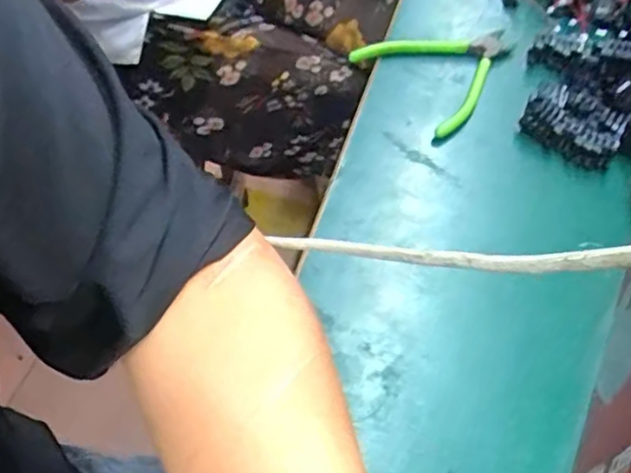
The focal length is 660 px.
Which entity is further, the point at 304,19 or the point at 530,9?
the point at 304,19

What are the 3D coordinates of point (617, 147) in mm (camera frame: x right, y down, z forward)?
(226, -67, 489)

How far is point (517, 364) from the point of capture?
1.307 ft

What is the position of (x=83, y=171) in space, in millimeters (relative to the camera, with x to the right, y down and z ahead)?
(-95, -26, 270)

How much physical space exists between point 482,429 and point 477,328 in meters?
0.065

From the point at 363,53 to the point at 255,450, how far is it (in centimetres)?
36.5

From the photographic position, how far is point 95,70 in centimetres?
29.3

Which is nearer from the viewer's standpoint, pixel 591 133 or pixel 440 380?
pixel 440 380

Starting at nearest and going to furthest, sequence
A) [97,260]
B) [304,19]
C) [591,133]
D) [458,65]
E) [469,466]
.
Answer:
[97,260] < [469,466] < [591,133] < [458,65] < [304,19]

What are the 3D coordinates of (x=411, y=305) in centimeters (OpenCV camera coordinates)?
(6.1, 4.4, 41.6)

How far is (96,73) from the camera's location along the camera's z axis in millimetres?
292

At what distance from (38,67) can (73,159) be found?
37mm

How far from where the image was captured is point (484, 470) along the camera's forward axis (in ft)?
1.178

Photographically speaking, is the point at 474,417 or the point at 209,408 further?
the point at 474,417

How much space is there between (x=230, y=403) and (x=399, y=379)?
0.128 meters

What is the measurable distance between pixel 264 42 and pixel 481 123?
1.229ft

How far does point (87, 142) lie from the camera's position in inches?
10.71

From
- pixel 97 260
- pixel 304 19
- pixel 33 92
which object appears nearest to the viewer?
pixel 33 92

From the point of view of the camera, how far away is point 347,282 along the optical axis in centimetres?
42.1

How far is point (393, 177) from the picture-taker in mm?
477

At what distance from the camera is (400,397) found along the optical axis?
0.377 m

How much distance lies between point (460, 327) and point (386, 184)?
0.119m

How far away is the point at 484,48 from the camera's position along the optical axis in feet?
1.847
